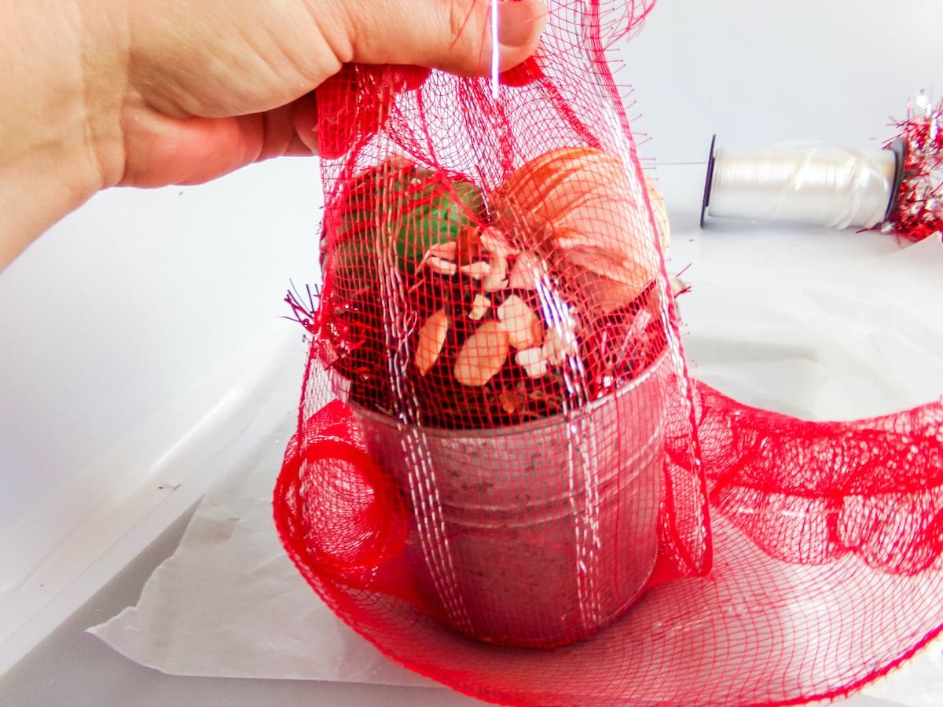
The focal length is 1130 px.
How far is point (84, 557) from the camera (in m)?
0.486
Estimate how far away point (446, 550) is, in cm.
39.9
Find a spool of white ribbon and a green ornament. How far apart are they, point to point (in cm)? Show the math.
Spool of white ribbon: pixel (803, 184), depth ~ 62.6 cm
Green ornament: pixel (406, 211), depth ~ 37.2 cm
Offset in the image plane ~ 21.0 cm
Depth offset = 62.6 - 37.2 = 25.4 cm
Straight-line distance = sqrt(offset in the image plane**2 + depth offset**2) = sqrt(21.0**2 + 25.4**2) = 33.0 cm
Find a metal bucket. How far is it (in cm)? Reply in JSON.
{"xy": [534, 514], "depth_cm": 38.5}
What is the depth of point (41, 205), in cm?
40.1
